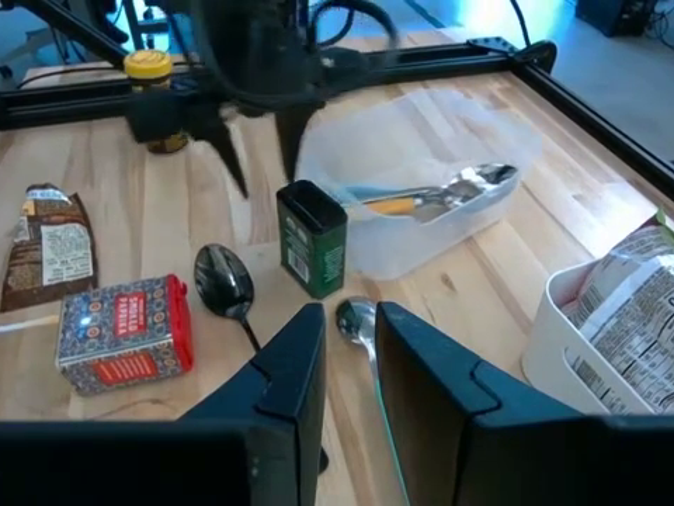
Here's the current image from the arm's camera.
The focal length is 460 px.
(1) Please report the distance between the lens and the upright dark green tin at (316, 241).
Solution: Roughly 331 mm.
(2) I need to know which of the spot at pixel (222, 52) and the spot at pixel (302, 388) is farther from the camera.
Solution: Looks like the spot at pixel (222, 52).
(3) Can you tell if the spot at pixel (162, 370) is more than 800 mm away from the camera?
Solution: No
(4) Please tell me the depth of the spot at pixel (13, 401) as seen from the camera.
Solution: It's 309 mm away.
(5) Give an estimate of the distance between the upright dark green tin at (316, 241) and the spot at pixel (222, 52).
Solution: Approximately 138 mm.
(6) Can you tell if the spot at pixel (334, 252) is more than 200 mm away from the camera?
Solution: Yes
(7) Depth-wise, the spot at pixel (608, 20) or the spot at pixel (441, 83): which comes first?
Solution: Pretty sure it's the spot at pixel (441, 83).
